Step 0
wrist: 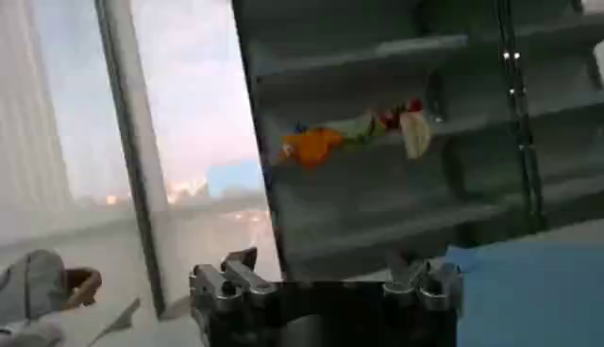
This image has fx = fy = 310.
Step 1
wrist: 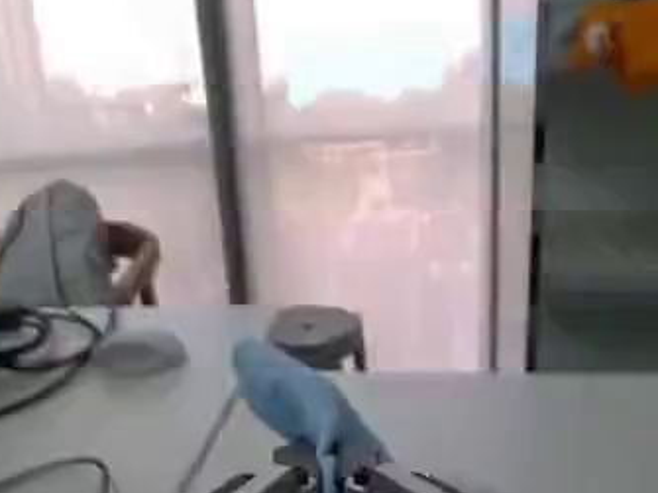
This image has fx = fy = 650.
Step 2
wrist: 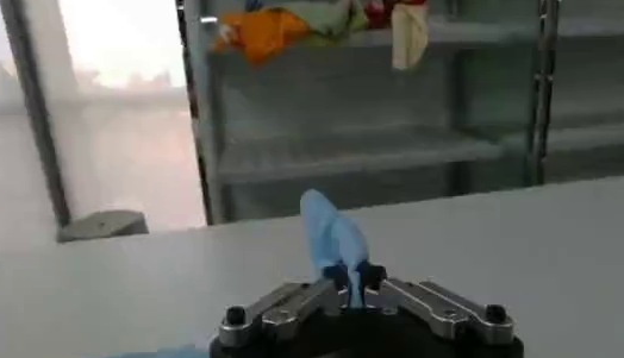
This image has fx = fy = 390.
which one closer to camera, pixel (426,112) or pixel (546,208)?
pixel (546,208)

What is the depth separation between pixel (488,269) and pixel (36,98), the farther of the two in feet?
3.7

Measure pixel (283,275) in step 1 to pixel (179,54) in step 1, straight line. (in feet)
2.2

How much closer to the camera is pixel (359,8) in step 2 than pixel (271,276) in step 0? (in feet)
2.2

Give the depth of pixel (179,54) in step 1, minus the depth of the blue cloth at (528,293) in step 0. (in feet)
4.4

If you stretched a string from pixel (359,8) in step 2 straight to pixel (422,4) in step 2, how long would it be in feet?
0.7

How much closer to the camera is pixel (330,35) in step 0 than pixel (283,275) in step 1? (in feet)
1.0

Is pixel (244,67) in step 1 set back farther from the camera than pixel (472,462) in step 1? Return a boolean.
True

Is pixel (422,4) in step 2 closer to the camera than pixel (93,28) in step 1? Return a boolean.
True

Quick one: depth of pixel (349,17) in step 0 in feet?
5.1

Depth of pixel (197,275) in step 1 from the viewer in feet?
6.3

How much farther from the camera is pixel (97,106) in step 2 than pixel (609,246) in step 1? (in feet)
1.1

